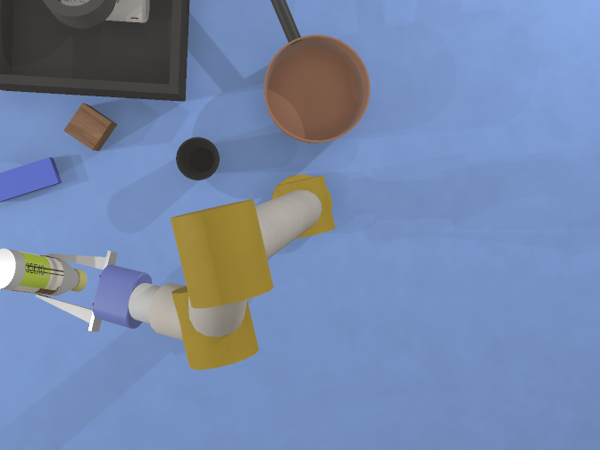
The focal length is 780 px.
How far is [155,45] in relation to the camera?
51.84 inches

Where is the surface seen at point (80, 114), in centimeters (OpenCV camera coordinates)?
(-35.2, -17.7, 126.7)

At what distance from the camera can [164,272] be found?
4.408 ft

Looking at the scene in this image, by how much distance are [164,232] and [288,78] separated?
1.107ft

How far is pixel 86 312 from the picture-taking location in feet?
3.120

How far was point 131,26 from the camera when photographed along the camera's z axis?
1313 millimetres

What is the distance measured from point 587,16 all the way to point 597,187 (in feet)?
0.986

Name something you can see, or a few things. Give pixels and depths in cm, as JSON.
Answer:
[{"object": "block", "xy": [90, 127], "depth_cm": 126.9}, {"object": "pot", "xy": [314, 84], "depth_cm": 133.3}, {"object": "cup", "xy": [197, 158], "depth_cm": 133.1}]

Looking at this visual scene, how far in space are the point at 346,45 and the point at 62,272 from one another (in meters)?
0.563

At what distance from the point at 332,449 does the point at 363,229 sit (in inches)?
15.42

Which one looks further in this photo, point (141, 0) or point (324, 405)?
point (324, 405)

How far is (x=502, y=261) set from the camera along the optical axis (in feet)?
4.502

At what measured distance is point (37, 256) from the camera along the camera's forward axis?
98.0 centimetres

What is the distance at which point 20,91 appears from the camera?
131.0 centimetres

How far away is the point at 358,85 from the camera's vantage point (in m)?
1.336

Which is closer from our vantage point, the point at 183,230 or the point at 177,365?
the point at 183,230

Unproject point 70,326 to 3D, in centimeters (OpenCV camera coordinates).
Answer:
(-39.1, 17.2, 134.1)
